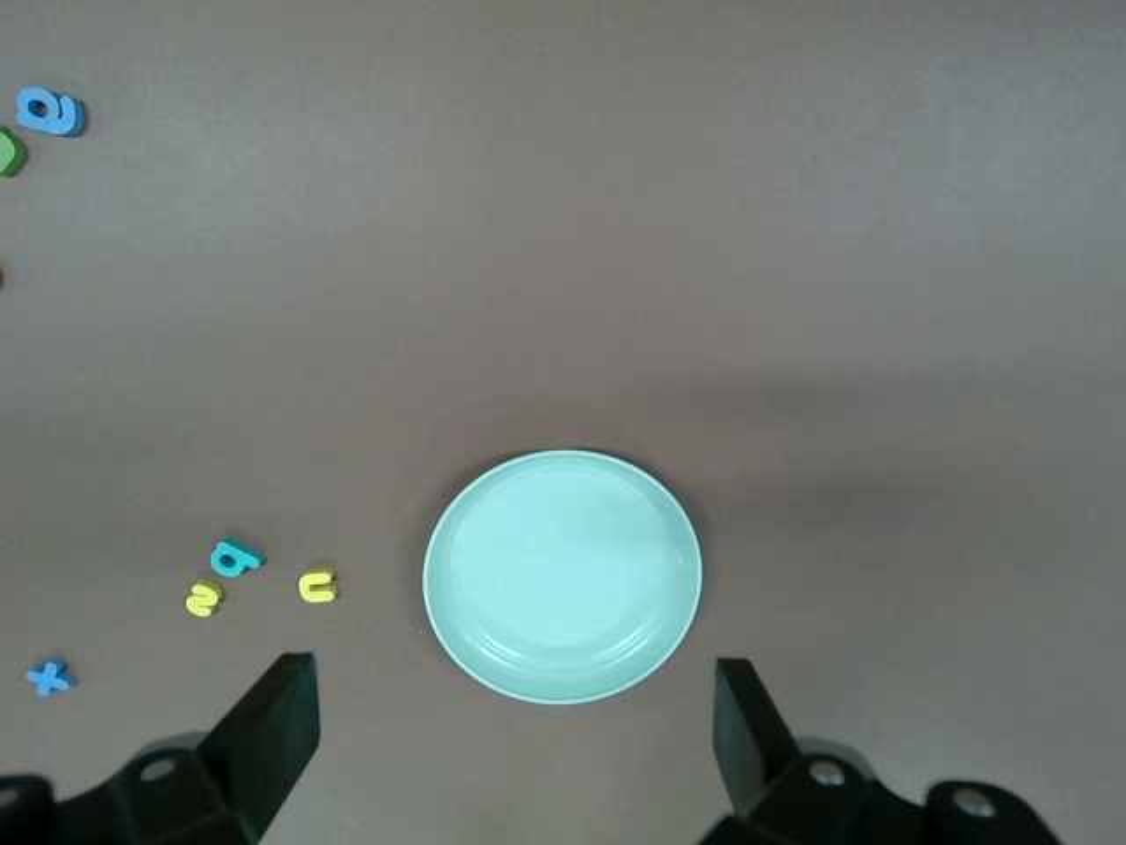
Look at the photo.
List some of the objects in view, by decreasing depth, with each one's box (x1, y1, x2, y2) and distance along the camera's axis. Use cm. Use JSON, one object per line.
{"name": "turquoise plate", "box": [424, 451, 702, 704], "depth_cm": 50.5}
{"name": "blue plus sign", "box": [26, 658, 76, 697], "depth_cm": 50.3}
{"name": "yellow letter", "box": [299, 569, 338, 604], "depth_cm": 50.2}
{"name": "yellow letter", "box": [186, 581, 223, 618], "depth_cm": 49.5}

